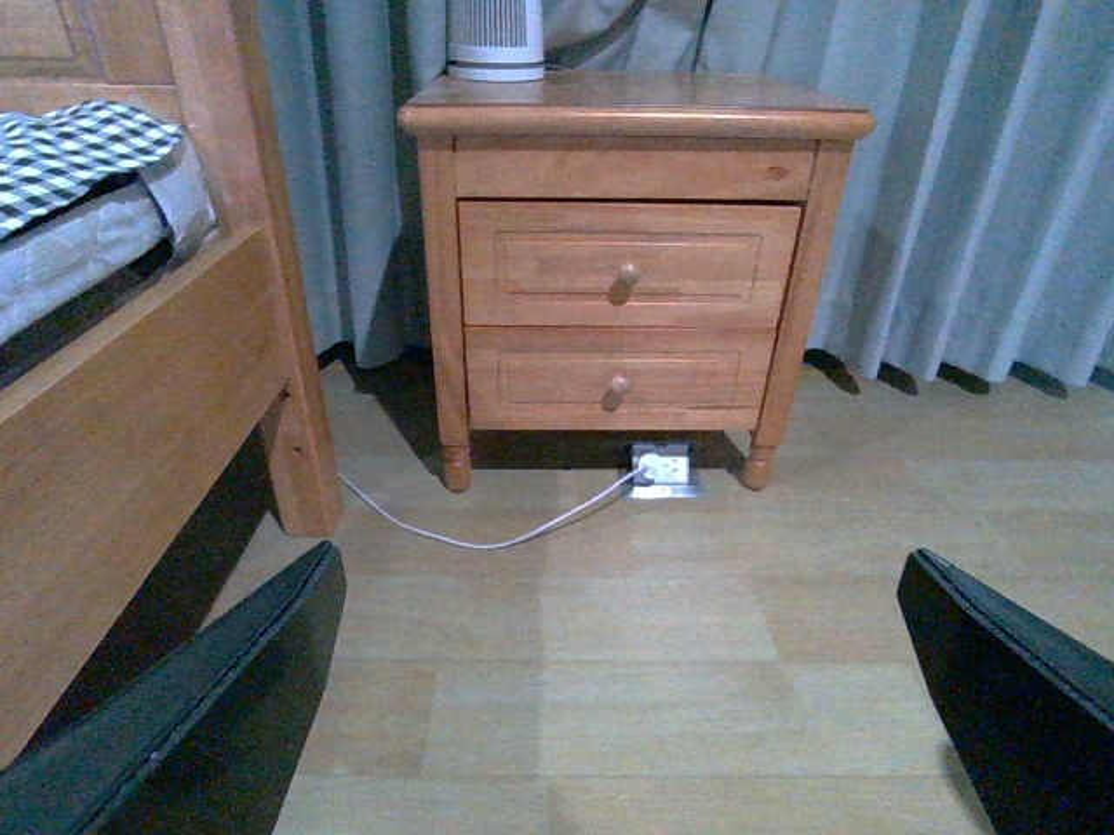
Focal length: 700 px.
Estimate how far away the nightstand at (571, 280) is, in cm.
78.4
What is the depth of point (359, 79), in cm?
96.4
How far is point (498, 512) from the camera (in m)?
0.919
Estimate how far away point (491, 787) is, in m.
0.596
